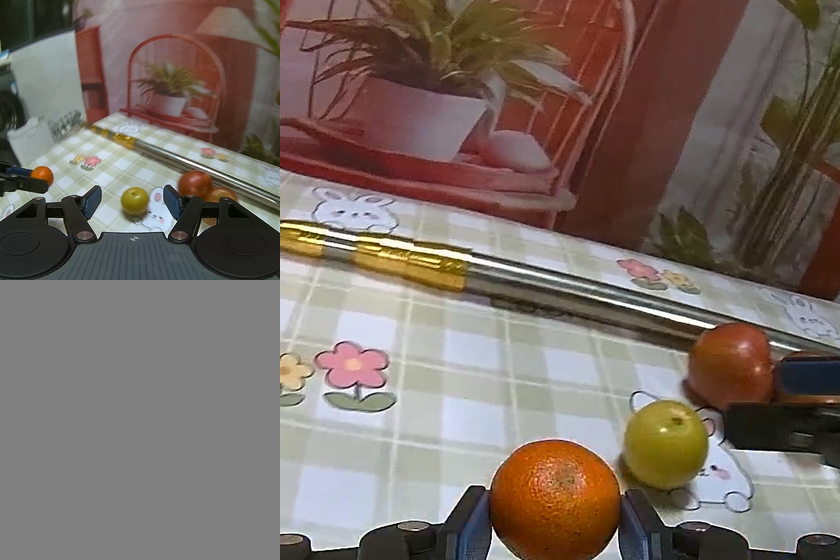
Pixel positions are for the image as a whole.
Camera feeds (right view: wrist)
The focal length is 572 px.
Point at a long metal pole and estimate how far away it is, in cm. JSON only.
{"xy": [486, 276], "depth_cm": 37.9}
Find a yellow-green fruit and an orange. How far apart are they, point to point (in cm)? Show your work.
Yellow-green fruit: at (667, 444), depth ≈ 27.8 cm
Orange: at (555, 501), depth ≈ 12.9 cm
Difference in the image plane ≈ 5.7 cm
Depth difference = 27.8 - 12.9 = 14.9 cm
Distance = √(difference in the image plane² + depth difference²) = √(5.7² + 14.9²) = 16.0 cm
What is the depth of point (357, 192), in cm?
47.6
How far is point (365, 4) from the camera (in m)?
0.50
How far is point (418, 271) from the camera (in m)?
0.37
